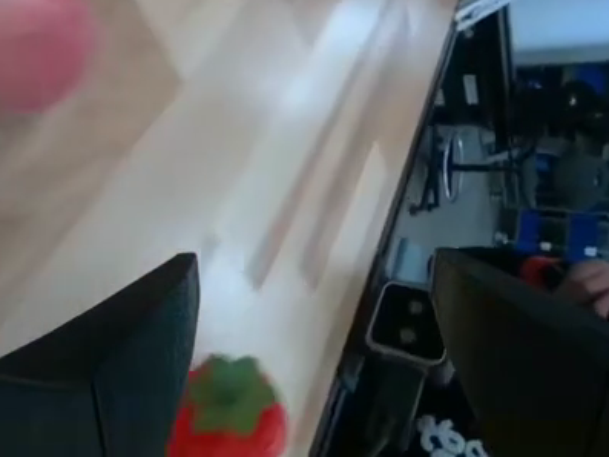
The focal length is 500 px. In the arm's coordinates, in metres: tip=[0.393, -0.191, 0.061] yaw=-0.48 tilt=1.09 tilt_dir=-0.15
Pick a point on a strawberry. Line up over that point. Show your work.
Strawberry: at (229, 425)
Spot straight below the gripper: (111, 248)
Offset right in the picture ~ 0.015 m
Offset up in the picture ~ -0.051 m
Picture right, in the arm's axes = (cos(yaw), sin(yaw)) = (cos(-0.48), sin(-0.48)) = (0.887, -0.462)
Picture up, in the arm's axes = (-sin(yaw), cos(yaw)) = (0.462, 0.887)
Move = offset right * picture right + offset up * picture up = 0.015 * (0.887, -0.462) + (-0.051) * (0.462, 0.887) = (-0.010, -0.052) m
New position = tip + move = (0.393, -0.191) + (-0.010, -0.052) = (0.383, -0.243) m
Length of the move = sqrt((-0.010)**2 + (-0.052)**2) = 0.053 m
Lined up already (within 0.02 m)? 0.053 >= 0.02, so no
